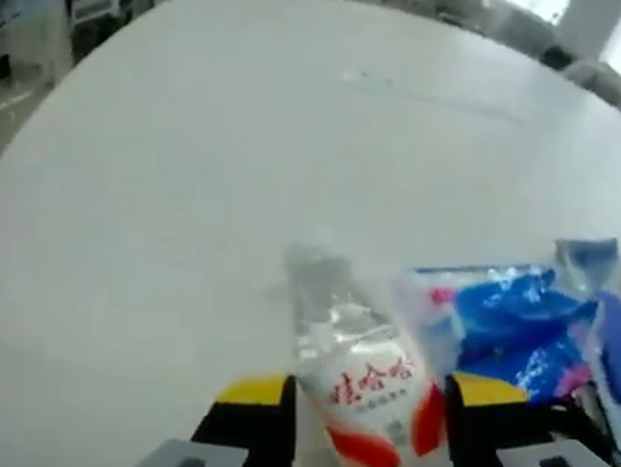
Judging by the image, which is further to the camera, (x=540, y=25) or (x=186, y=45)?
(x=540, y=25)

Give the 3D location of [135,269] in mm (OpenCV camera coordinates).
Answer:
(-112, 21, 173)

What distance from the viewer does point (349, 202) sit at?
8.77 inches

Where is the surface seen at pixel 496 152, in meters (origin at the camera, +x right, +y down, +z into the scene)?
(0.210, -0.098, 0.301)

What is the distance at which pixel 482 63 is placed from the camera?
53.3cm

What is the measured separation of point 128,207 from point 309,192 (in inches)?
5.41

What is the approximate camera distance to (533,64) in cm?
72.7

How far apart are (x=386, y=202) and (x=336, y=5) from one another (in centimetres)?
70.8

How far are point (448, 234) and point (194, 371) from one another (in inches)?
7.67

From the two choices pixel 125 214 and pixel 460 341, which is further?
pixel 125 214

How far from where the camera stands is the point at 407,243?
8.11 inches

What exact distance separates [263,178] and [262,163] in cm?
1.6

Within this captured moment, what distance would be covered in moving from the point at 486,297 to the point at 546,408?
8.9cm

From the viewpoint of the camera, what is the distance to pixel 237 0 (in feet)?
1.968

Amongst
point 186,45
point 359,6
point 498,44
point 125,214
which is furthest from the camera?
point 498,44

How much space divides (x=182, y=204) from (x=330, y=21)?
1.757ft

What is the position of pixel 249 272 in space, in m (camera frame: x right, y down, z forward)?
(-0.037, 0.023, 0.182)

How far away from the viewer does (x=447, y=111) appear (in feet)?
1.108

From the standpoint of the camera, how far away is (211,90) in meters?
0.301

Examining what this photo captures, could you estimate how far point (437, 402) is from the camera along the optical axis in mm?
96

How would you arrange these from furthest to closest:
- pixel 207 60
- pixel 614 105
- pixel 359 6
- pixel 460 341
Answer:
1. pixel 614 105
2. pixel 359 6
3. pixel 207 60
4. pixel 460 341

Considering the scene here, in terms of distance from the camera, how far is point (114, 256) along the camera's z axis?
0.578 ft
